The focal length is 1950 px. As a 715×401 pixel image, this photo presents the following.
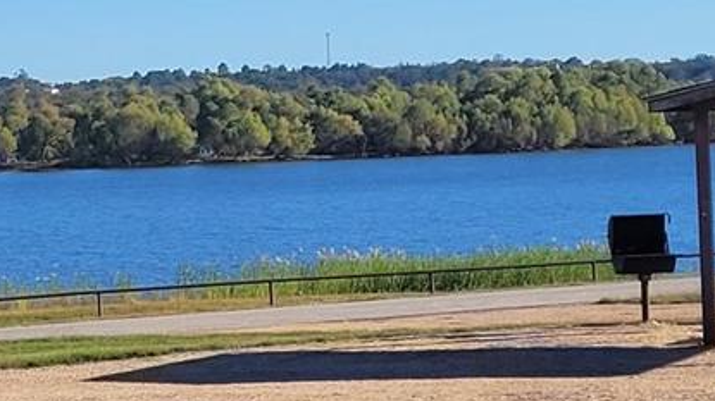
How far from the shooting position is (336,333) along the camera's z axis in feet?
74.9

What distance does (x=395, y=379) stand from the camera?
16907mm

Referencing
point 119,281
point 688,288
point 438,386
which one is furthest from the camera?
point 119,281

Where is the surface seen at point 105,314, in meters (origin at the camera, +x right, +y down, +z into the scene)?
(-3.95, 1.78, 30.80)

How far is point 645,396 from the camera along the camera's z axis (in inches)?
590

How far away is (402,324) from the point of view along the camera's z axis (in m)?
24.4

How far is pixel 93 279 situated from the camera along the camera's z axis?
4741 centimetres

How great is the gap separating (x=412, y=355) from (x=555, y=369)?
2.19 metres

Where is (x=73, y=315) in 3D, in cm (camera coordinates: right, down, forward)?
(-444, 180, 3061)

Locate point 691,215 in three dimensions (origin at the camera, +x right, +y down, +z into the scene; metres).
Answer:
(12.31, 0.57, 72.15)

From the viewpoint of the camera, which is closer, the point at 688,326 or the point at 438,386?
the point at 438,386

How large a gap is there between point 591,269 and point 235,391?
1935cm

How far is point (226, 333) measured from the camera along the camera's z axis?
23.7 meters

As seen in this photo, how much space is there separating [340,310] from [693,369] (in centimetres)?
1257

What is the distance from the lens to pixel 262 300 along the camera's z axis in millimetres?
32299

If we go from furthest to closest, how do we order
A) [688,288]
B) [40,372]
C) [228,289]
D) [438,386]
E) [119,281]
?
[119,281] → [228,289] → [688,288] → [40,372] → [438,386]

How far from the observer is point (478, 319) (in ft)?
81.0

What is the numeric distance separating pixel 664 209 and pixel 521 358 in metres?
58.5

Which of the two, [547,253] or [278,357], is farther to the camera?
[547,253]

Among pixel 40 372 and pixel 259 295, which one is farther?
pixel 259 295

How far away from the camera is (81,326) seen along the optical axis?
27.7 metres

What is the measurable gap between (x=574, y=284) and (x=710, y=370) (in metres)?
17.1

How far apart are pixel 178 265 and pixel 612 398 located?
39100 mm
